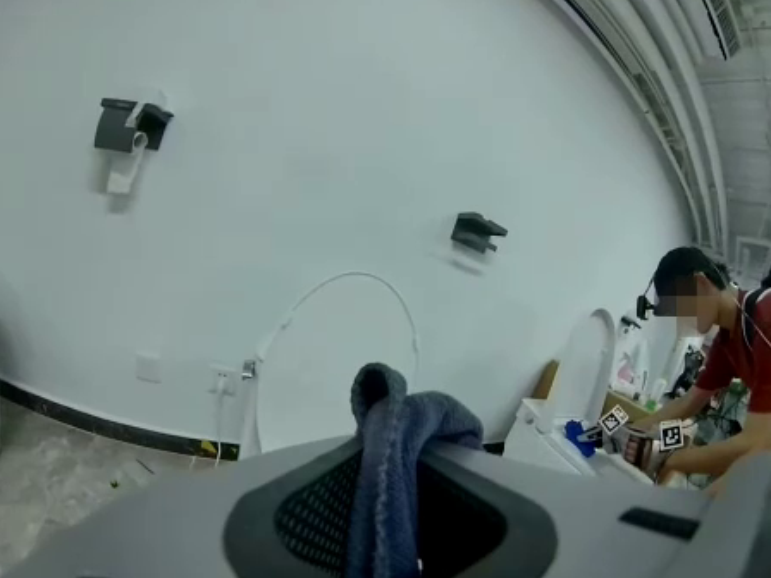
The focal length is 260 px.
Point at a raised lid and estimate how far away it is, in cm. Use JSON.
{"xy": [322, 368], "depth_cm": 51.6}
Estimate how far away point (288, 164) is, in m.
0.65
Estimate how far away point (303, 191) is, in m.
0.69
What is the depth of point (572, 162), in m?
1.03
